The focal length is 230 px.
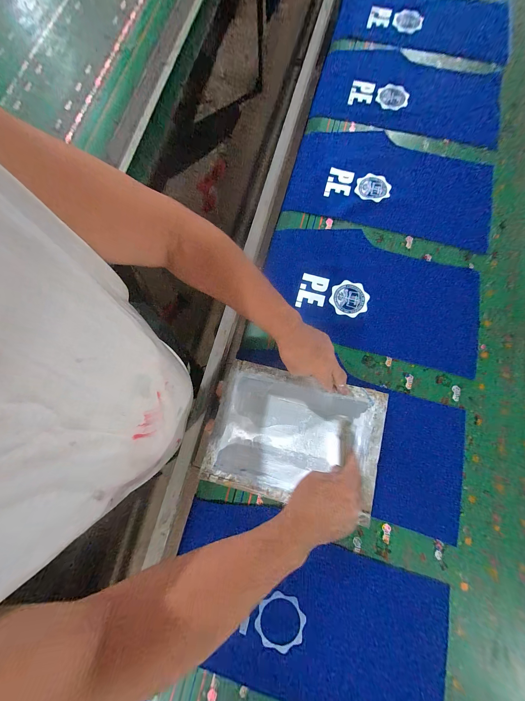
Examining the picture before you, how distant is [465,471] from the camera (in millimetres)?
487

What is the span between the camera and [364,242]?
59.4cm

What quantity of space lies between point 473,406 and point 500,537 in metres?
0.254

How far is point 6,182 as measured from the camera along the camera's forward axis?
0.179 m

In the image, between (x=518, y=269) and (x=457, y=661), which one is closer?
(x=457, y=661)

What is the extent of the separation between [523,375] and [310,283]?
0.535m

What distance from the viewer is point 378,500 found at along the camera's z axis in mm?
480

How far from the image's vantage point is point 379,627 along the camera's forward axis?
1.410 ft

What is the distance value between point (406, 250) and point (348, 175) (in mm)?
266

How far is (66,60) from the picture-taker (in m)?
0.818

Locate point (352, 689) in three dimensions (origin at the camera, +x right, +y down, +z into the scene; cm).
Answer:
(15.3, 57.4, 39.5)

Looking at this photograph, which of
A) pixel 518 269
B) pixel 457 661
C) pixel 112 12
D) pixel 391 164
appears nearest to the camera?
pixel 457 661

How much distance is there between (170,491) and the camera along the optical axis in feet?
1.575

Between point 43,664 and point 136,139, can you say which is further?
point 136,139

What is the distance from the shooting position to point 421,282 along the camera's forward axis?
58.5 cm

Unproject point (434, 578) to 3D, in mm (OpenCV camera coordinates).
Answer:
(329, 434, 445)

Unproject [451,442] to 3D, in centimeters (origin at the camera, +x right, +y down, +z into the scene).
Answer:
(40.7, 19.9, 50.3)

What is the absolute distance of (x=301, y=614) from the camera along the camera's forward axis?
436 millimetres

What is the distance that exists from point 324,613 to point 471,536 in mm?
325

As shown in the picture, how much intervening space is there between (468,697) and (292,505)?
20.02 inches

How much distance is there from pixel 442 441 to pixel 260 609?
1.633ft

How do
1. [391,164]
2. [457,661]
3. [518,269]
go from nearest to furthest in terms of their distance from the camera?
1. [457,661]
2. [518,269]
3. [391,164]

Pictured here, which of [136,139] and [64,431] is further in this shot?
[136,139]
